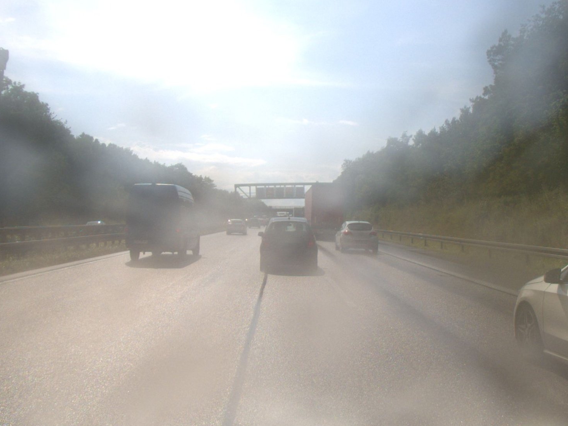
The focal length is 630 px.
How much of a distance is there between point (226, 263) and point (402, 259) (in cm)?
739

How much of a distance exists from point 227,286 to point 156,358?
24.6 ft

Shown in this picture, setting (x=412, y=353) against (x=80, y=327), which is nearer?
(x=412, y=353)

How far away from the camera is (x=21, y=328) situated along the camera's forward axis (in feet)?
28.2

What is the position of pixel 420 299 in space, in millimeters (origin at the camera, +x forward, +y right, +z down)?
(11941, 2619, 1589)

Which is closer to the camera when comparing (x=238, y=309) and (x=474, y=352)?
(x=474, y=352)

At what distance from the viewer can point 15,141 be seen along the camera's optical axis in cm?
7973

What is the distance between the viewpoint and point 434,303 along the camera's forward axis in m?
11.7

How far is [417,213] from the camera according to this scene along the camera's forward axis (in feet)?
192

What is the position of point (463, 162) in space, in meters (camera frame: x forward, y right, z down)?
(58.69, 16.91, -4.50)

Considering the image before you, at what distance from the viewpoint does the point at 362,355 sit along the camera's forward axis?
23.0 ft

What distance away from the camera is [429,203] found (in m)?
61.0

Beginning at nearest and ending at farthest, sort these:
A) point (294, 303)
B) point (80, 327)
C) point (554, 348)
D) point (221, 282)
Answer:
1. point (554, 348)
2. point (80, 327)
3. point (294, 303)
4. point (221, 282)

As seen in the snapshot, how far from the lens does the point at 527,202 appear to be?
35.0 meters

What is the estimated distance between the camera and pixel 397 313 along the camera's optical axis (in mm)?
10397

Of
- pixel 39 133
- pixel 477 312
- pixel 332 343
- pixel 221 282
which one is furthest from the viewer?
pixel 39 133

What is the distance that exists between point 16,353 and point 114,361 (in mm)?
1416

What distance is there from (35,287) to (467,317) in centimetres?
917

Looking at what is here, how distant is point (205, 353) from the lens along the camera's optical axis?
717 centimetres

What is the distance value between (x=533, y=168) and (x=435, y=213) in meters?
12.2

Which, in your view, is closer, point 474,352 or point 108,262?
point 474,352

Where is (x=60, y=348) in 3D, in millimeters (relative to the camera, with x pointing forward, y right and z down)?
(7520, -2662, 1536)

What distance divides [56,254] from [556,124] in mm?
25173
